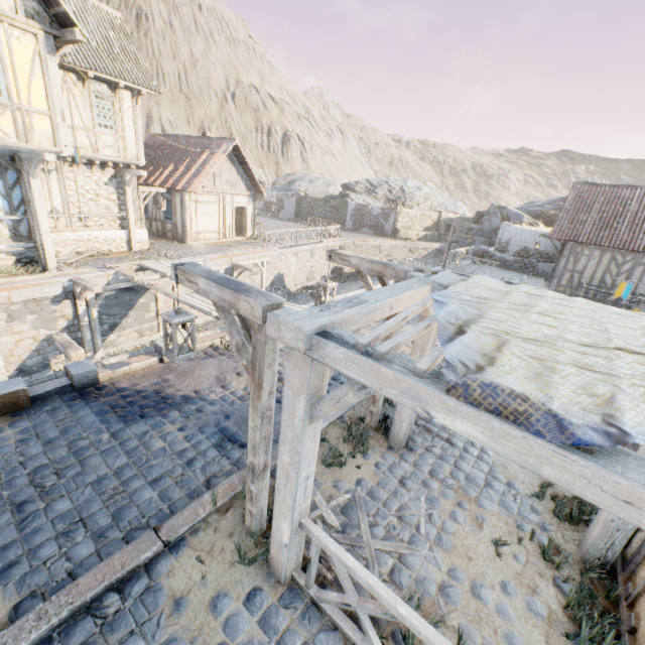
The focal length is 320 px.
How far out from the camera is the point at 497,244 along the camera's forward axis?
83.5ft

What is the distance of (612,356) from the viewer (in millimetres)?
2180

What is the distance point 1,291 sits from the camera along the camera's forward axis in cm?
962

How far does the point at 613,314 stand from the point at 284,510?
3.77 metres

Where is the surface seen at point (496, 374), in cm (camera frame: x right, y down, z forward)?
(95, 28, 175)

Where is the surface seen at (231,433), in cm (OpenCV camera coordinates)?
(-153, 186, 539)

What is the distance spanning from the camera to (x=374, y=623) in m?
3.23

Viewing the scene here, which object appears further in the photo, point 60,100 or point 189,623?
point 60,100

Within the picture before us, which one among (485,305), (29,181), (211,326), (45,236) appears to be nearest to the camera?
(485,305)

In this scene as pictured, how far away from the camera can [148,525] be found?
3.86 metres

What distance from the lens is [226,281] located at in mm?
3125

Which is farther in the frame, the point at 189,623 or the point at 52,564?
the point at 52,564

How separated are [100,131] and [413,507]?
17152mm

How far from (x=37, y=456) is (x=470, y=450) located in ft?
22.1

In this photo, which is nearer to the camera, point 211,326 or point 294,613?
point 294,613

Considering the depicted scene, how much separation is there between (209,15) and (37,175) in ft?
311

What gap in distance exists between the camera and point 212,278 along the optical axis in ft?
10.4

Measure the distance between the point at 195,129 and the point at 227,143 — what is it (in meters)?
49.8

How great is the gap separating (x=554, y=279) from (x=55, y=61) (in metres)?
23.0

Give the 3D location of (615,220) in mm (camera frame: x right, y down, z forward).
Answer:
(15163, -5298, 16703)

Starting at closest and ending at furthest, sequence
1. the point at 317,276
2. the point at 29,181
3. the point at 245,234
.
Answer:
the point at 29,181, the point at 245,234, the point at 317,276

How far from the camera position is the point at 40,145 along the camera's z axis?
31.1ft

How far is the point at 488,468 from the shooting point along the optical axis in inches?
211
